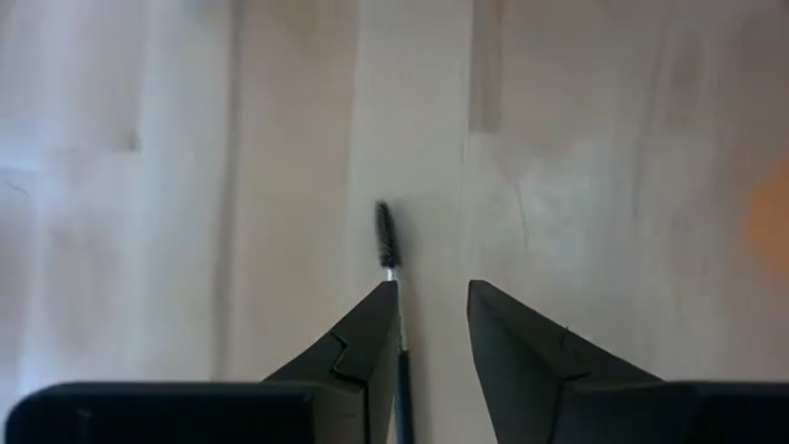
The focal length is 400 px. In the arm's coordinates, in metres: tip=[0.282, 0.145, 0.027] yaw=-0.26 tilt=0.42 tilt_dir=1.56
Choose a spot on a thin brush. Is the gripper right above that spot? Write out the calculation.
Thin brush: pixel (387, 237)
Spot straight below the gripper: (437, 283)
Offset right in the picture ≈ -0.018 m
Offset up in the picture ≈ 0.017 m
Picture right, in the arm's axes = (cos(yaw), sin(yaw)) = (cos(-0.26), sin(-0.26)) = (0.966, -0.257)
Picture up, in the arm's axes = (-sin(yaw), cos(yaw)) = (0.257, 0.966)
Move = offset right × picture right + offset up × picture up = -0.018 × (0.966, -0.257) + 0.017 × (0.257, 0.966) = (-0.013, 0.021) m
New position = tip + move = (0.282, 0.145) + (-0.013, 0.021) = (0.269, 0.166) m
Length of the move = √((-0.013)² + 0.021²) = 0.025 m
Lined up (within 0.02 m)? 0.025 ≥ 0.02, so no
